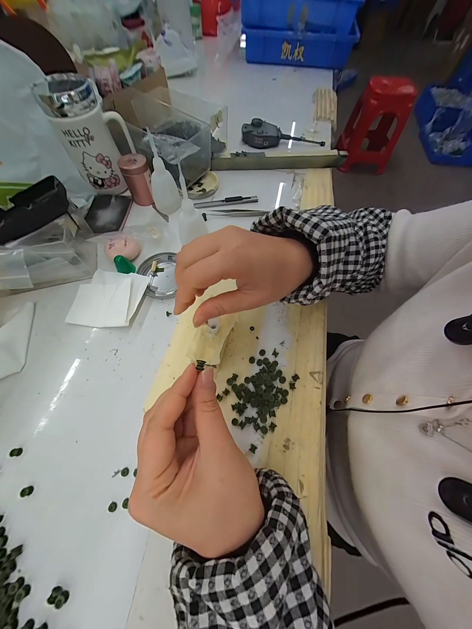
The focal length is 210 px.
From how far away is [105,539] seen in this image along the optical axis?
18.5 cm

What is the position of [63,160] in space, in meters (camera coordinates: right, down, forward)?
(-0.283, -0.253, 0.342)

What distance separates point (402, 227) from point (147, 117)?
499mm

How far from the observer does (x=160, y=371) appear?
25.3cm

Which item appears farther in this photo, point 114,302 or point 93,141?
point 93,141

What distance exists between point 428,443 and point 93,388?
32.4cm

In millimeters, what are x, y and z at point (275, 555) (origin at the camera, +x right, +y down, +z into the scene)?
(21, 131, 113)

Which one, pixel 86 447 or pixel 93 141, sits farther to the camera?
pixel 93 141

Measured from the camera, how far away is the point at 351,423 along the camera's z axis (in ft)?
0.745

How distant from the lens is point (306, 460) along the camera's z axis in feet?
0.704

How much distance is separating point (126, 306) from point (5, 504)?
8.47 inches

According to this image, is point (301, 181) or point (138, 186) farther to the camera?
point (301, 181)

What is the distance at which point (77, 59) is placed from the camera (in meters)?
0.383

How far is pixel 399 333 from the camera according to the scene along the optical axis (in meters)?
0.218

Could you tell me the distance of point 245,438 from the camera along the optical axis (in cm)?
22.2

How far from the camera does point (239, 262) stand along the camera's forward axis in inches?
6.19

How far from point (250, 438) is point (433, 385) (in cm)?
17.2

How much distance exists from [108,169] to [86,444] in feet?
1.344

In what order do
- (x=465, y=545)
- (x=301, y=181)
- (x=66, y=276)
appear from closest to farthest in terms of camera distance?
(x=465, y=545), (x=66, y=276), (x=301, y=181)

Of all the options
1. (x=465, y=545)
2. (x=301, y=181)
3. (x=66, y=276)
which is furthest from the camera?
(x=301, y=181)

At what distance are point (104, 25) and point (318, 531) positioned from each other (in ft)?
3.076

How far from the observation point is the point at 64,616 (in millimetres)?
165

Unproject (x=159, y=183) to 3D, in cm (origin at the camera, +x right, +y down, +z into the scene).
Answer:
(-12.3, -21.2, 33.8)
